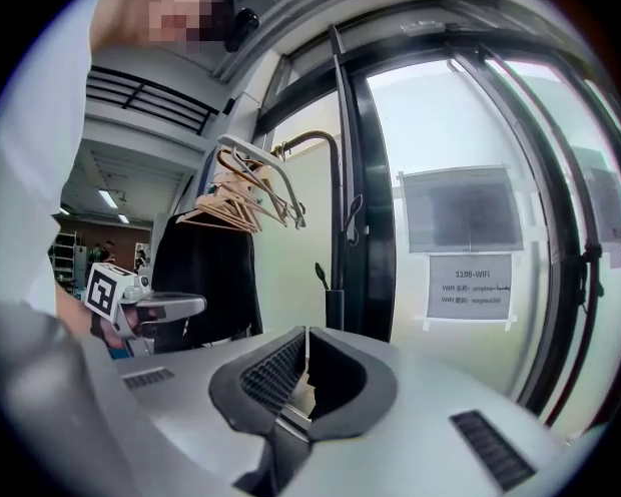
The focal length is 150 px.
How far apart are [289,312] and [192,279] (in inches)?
20.38

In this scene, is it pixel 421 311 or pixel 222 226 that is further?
pixel 222 226

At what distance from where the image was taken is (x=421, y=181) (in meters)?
0.467

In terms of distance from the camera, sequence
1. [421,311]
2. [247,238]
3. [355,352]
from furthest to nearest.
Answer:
1. [247,238]
2. [421,311]
3. [355,352]

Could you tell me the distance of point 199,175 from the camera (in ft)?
4.249

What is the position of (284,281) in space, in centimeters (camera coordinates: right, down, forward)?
(-14.4, 18.4, 83.6)

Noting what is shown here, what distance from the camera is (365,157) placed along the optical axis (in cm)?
58.5

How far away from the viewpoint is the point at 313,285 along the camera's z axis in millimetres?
714

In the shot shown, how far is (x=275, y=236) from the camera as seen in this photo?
93.5 centimetres

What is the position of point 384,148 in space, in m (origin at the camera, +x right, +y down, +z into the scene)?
(0.320, -0.434, 0.553)

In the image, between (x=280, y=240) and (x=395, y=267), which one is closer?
(x=395, y=267)

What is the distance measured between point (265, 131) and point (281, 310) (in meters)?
1.630

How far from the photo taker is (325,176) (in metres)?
0.765

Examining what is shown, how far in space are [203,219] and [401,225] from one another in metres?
0.834

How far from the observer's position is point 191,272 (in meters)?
0.592

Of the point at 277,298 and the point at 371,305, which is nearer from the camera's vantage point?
the point at 371,305

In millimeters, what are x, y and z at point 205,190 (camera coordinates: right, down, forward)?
(-819, -453, 1008)

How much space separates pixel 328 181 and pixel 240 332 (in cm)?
96.6

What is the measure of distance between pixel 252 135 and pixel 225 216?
3.874ft

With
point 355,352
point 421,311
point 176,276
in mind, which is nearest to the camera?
point 355,352

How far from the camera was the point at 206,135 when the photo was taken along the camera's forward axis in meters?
1.852

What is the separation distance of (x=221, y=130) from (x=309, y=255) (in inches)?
59.40

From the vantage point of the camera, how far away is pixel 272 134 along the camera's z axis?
1.298 metres
